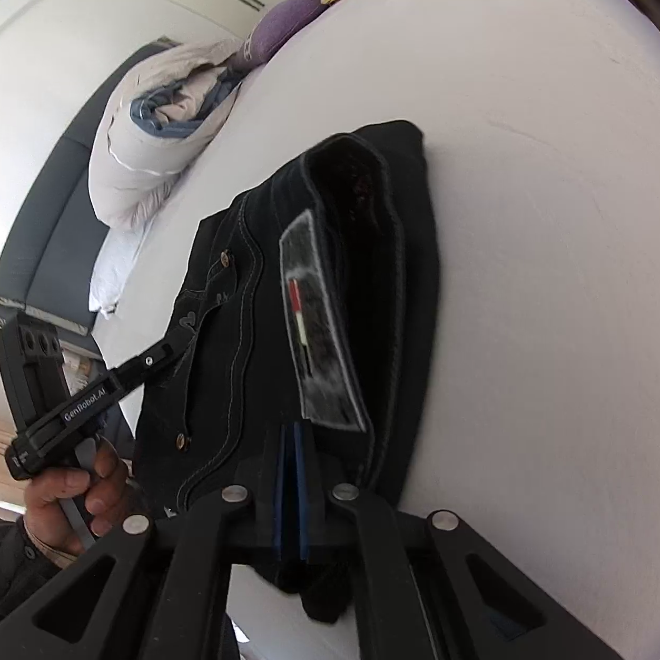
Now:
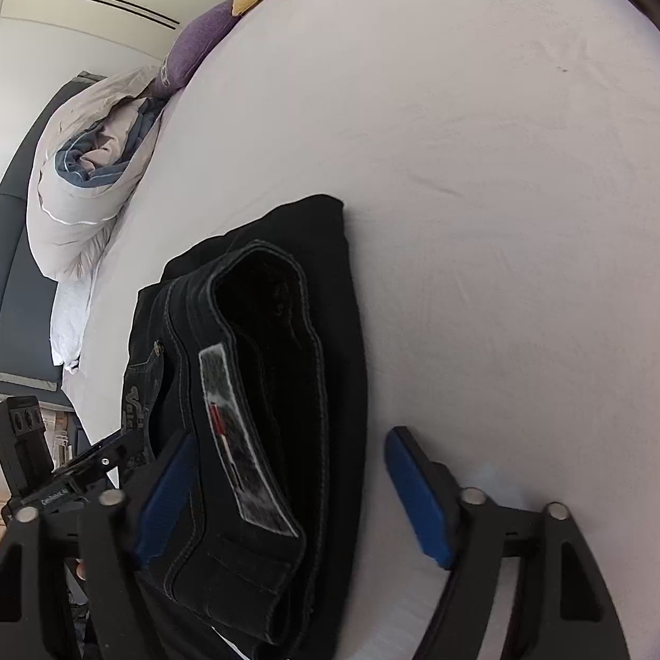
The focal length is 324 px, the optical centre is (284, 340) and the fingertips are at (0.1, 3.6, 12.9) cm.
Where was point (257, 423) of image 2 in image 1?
[337, 296]
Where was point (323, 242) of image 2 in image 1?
[405, 154]
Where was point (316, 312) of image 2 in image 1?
[398, 199]
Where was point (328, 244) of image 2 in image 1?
[409, 156]
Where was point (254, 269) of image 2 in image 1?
[338, 165]
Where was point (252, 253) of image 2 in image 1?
[341, 139]
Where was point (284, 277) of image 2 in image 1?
[367, 169]
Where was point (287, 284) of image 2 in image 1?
[370, 175]
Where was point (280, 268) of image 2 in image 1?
[365, 160]
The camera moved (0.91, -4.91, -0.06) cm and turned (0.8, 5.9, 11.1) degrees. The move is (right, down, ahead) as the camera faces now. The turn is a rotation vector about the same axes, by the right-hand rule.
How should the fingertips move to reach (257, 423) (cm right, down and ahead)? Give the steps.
Match in image 1: (337, 296)
Lens distortion: small
With the camera's turn undone = (337, 296) rotated by (-0.8, -5.9, -11.1) degrees = (294, 295)
Shift in y = 295 − 423 = -128 px
Pixels from centre = 295 − 340 = -45 px
Depth = (focal length × move down − pixels from centre × move ahead) / shift = (324 × (-4.91) − (-45) × (-0.06)) / (-128) = (-1590.84 − 2.7) / (-128) = -1593.54 / (-128) = 12.4 cm
Right of the camera = (x − centre x) × depth / focal length = (257 − 284) × 12.4 / 324 = -1.0 cm
Down from the camera = (y − centre y) × depth / focal length = (423 − 340) × 12.4 / 324 = 3.2 cm
Offset = (right, down, depth) − fingertips = (-1.0, 3.2, 12.4) − (0.1, 3.6, 12.9) = (-1.1, -0.4, -0.5) cm
Between the fingers? yes
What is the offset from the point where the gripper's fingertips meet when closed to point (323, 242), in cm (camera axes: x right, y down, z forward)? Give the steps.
Match in image 1: (405, 154)
Lens distortion: too large to triangulate
Depth ≈ 13.6 cm
Right of the camera ≈ 1.7 cm
Down from the camera ≈ -4.3 cm
Offset = (right, down, depth) − fingertips = (1.7, -4.3, 13.6) − (0.1, 3.6, 12.9) = (1.6, -7.9, 0.7) cm
Between the fingers? no
